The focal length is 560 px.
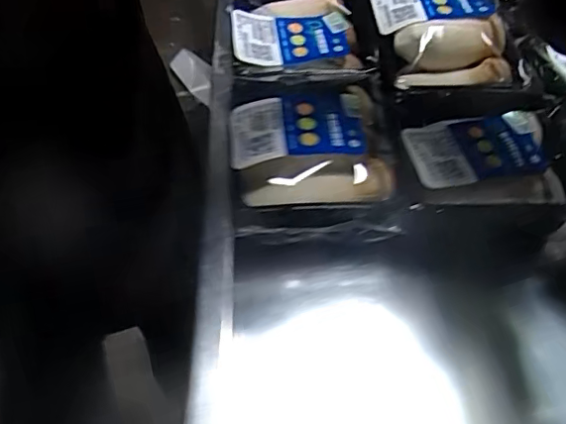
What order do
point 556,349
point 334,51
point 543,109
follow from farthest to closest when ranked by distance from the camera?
point 334,51 > point 543,109 > point 556,349

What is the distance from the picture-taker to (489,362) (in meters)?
0.381

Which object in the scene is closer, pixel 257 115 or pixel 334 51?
pixel 257 115

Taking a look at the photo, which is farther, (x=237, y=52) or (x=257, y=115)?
(x=237, y=52)

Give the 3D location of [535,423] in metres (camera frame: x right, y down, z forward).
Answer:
(0.159, 0.133, 0.344)

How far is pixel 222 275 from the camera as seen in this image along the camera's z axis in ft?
1.229

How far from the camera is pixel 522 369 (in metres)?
0.375

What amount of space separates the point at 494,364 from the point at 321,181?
0.174m

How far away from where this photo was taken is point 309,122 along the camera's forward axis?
402 millimetres

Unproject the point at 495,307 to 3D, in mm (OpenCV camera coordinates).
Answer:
(157, 71, 408)

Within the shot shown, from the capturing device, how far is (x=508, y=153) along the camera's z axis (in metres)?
0.413

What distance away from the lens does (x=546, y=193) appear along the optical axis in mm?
404

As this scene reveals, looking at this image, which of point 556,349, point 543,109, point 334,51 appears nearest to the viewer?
point 556,349

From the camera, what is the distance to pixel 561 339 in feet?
1.268

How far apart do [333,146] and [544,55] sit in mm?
211

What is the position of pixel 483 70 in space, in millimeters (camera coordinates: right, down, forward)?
(169, -119, 477)

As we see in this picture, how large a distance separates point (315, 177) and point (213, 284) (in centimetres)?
10.3

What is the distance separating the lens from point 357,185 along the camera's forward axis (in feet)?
1.296

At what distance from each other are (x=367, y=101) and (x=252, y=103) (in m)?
0.092

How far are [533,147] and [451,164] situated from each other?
0.069 meters

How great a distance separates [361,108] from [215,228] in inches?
5.77

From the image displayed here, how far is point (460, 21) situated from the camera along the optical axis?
18.46 inches

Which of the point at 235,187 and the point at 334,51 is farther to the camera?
the point at 334,51
